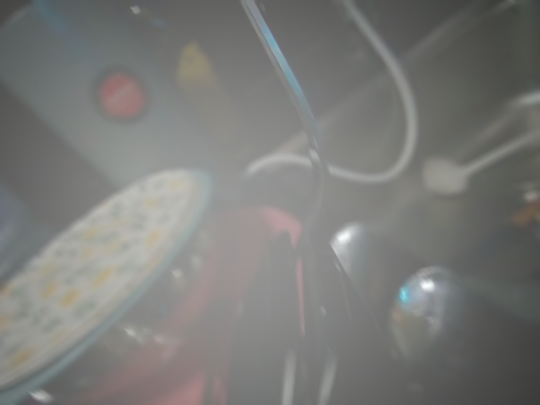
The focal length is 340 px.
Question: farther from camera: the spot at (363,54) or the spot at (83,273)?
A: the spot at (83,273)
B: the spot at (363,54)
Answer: B

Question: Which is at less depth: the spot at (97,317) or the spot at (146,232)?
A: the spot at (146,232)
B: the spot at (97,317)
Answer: B

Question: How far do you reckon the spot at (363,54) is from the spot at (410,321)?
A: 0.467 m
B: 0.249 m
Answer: A

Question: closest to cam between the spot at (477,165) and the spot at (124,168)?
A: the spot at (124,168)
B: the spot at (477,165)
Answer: A

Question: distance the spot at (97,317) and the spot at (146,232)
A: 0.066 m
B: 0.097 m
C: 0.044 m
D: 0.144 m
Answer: A

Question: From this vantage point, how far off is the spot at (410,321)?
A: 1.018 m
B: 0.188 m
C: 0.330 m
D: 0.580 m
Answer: B

